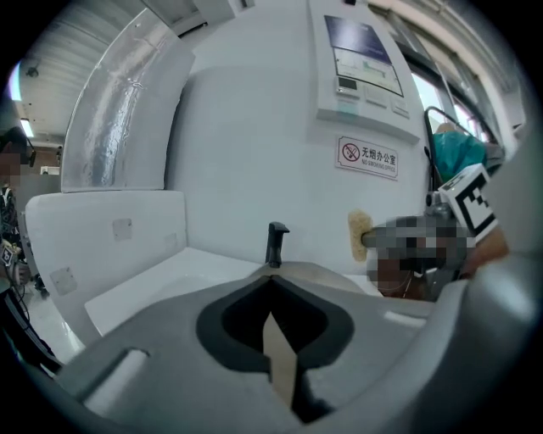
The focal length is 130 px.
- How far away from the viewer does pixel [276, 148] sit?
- 15.9 in.
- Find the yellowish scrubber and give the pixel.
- [359, 236]
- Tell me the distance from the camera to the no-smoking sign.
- 14.2 in.
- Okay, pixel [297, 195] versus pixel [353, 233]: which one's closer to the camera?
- Pixel [353, 233].
